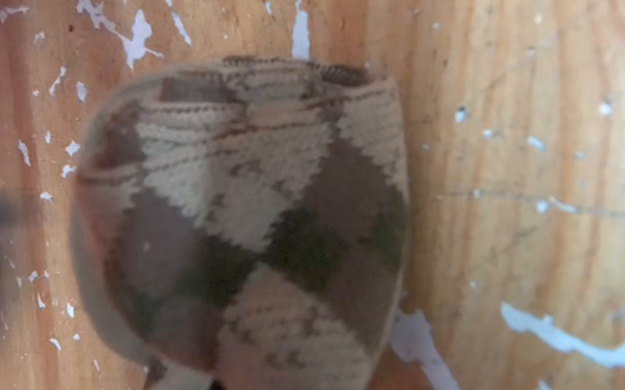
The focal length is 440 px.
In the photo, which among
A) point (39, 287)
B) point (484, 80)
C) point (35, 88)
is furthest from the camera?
point (39, 287)

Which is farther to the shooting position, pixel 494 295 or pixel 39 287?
pixel 39 287

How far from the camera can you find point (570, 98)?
81 millimetres

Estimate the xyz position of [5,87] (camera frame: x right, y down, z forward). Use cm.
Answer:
(-12.8, -4.1, 16.7)

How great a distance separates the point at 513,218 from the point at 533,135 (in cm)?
1.6

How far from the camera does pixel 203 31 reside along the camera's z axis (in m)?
0.113

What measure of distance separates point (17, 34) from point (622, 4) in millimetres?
187

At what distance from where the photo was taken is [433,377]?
11.0 centimetres

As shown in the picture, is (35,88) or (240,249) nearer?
(240,249)

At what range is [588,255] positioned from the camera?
88 mm

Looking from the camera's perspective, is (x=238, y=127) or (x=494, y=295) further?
(x=494, y=295)

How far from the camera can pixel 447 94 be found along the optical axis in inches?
3.54

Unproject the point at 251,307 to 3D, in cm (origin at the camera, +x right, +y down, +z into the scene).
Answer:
(-1.0, 1.6, 7.0)

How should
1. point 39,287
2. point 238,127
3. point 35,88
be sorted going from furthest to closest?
point 39,287
point 35,88
point 238,127

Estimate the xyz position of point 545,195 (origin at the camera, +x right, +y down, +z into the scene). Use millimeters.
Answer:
(44, -1, 88)

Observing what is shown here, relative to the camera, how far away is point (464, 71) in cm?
8.7

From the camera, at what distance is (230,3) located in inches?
4.21

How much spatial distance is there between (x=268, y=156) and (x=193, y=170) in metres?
0.012

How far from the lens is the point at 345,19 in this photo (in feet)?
0.311

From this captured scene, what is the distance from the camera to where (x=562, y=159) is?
8.4 cm

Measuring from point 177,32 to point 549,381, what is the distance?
11.7cm

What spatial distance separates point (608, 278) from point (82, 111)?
154 millimetres

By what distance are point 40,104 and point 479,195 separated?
15.7 cm
